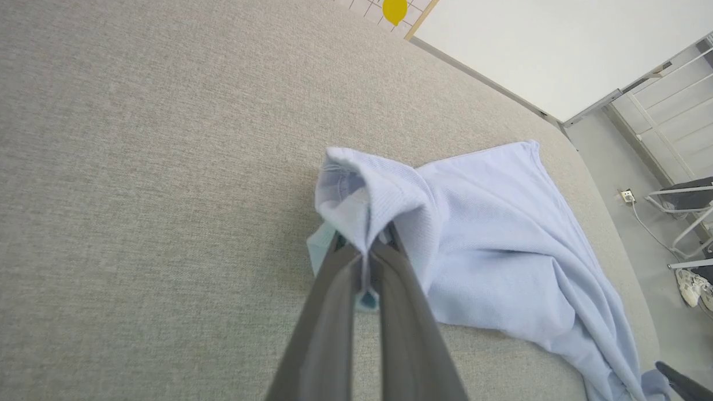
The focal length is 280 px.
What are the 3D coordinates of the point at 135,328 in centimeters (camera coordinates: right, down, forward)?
(-10.3, 5.9, 12.9)

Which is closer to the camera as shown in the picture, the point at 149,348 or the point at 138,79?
the point at 149,348

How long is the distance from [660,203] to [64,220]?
3.161 meters

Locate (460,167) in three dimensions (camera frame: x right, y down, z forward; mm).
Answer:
(106, -35, 286)

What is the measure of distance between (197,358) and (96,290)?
0.184ft

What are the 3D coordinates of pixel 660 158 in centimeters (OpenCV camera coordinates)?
(274.8, -37.2, 241.4)

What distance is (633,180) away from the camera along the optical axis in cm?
211.6

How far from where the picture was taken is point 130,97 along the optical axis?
0.524 feet

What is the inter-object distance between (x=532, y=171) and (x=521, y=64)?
109.7 cm

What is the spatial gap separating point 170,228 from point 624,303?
21.51 inches

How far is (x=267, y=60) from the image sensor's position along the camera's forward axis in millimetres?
224

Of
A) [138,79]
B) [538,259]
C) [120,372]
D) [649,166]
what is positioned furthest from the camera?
[649,166]

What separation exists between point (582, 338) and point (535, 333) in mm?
84

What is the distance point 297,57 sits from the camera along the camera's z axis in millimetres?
244

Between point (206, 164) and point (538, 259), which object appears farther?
point (538, 259)

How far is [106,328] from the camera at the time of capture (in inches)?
4.87

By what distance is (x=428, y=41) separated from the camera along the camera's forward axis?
108.2 centimetres

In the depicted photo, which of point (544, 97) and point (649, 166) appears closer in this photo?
point (544, 97)

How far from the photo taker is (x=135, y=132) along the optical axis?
0.507ft

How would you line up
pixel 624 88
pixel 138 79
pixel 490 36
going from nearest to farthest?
1. pixel 138 79
2. pixel 490 36
3. pixel 624 88

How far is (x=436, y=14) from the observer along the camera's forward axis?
3.238 feet

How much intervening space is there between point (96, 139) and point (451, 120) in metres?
0.323

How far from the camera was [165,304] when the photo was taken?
0.450ft
